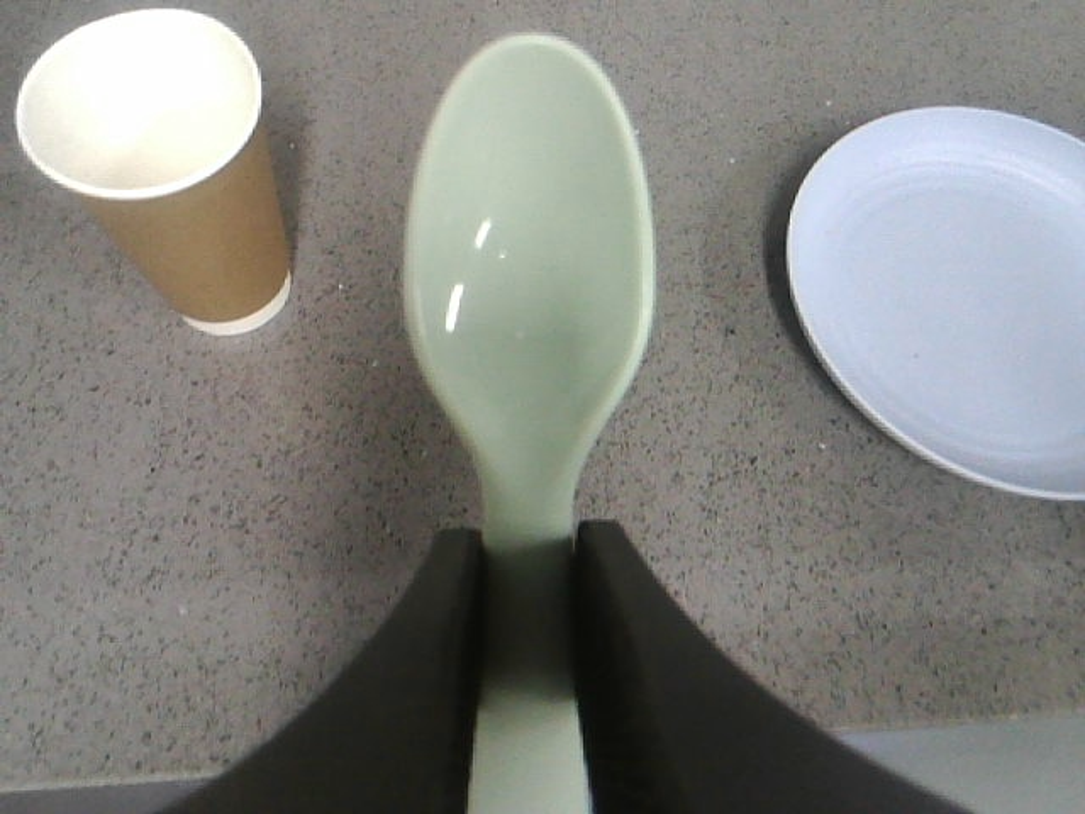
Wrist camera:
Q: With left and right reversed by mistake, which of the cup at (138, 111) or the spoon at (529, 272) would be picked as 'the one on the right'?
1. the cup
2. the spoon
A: 1
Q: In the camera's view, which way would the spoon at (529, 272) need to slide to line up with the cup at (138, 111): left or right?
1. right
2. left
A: 2
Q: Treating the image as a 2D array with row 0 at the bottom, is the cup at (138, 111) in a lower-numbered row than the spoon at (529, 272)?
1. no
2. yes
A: 1
